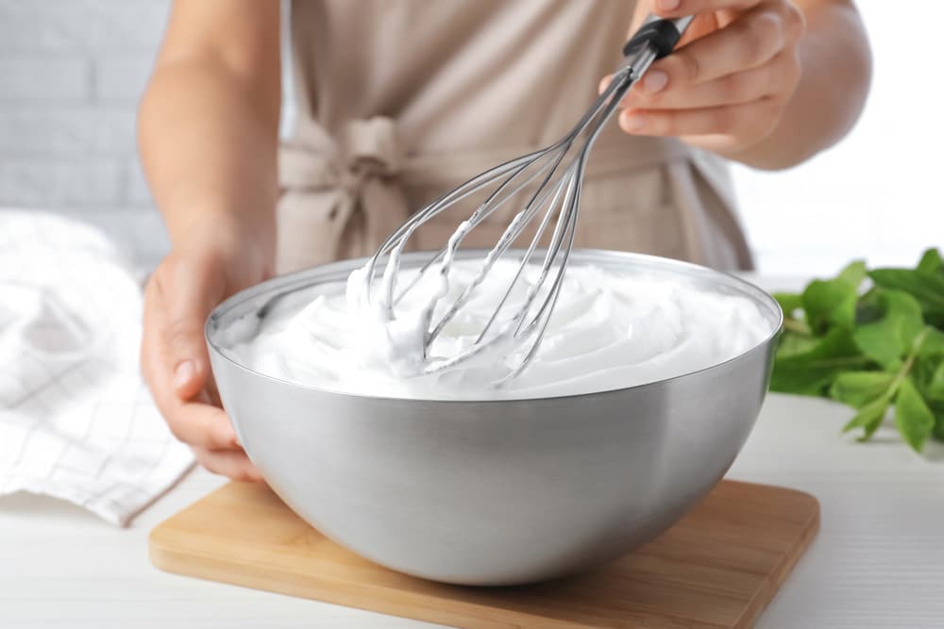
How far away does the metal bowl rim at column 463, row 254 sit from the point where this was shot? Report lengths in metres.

0.826 m

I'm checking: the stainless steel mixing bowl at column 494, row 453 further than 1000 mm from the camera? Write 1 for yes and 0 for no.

0

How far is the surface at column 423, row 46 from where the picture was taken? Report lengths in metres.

1.175 m

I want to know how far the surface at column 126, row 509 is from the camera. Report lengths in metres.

0.795 m

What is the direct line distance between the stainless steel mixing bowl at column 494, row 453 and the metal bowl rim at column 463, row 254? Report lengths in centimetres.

22.1 cm

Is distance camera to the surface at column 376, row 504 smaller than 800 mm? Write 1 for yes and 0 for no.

1

